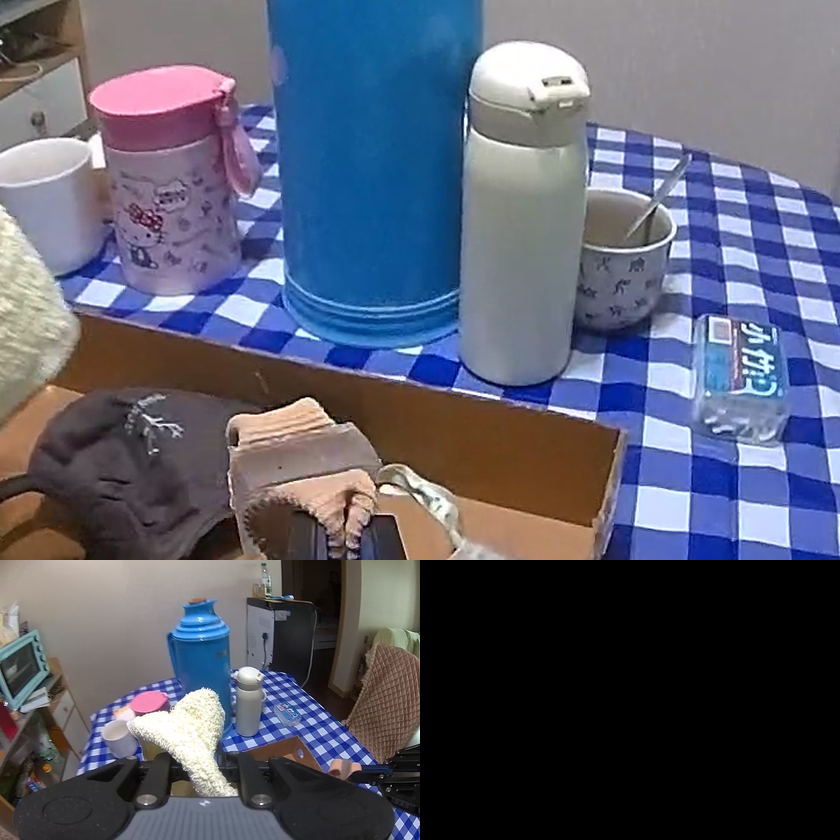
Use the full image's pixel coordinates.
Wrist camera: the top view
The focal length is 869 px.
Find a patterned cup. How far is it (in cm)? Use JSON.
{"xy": [621, 256], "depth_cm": 48.9}
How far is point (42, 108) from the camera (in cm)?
132.1
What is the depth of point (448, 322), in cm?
53.6
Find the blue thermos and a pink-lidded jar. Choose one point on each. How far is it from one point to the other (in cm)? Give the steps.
Blue thermos: at (369, 45), depth: about 43.7 cm
Pink-lidded jar: at (167, 188), depth: about 54.9 cm
Difference across the image: about 13.9 cm
Depth difference = 54.9 - 43.7 = 11.2 cm
Total distance = sqrt(difference across the image^2 + depth difference^2) = sqrt(13.9^2 + 11.2^2) = 17.9 cm
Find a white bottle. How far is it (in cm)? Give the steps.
Position in the image: (521, 211)
Edge pixels: (462, 212), (583, 216)
Size in pixels = sqrt((583 - 462)^2 + (216 - 212)^2) = 121 px
Real size: about 6.5 cm
Distance from the camera = focal length * real size / size in pixels = 869 * 6.5 / 121 = 46.7 cm
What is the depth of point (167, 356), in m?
0.447
